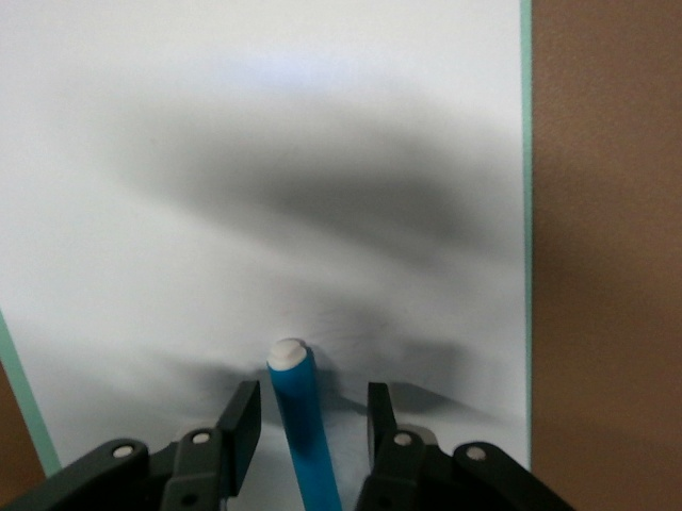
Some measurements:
Find the distance between pixel (85, 488) and the camera. Use mm. A rough figure will do. Reply in plain English.
Answer:
It's about 96 millimetres away.
Distance, the blue marker @ (301, 427) to pixel (515, 493)? Use mm. A rough figure will do. Reply in plain English.
Answer:
~85 millimetres
Find the depth of the blue marker @ (301, 427). Use mm. A rough figure will do. Reply in plain English.
Answer:
The depth is 157 millimetres.
Looking at this photo, what's the depth of pixel (634, 356)? Use mm. A rough figure will do. Reply in plain English.
Answer:
It's roughly 155 millimetres from the lens.
From the camera's point of view, is pixel (366, 303) or pixel (515, 493) farther away? Reply in plain English.
Answer:
Pixel (366, 303) is further.
Which is at less depth: pixel (12, 202) or pixel (604, 64)? Reply in plain English.
Answer:
It looks like pixel (604, 64) is nearer.
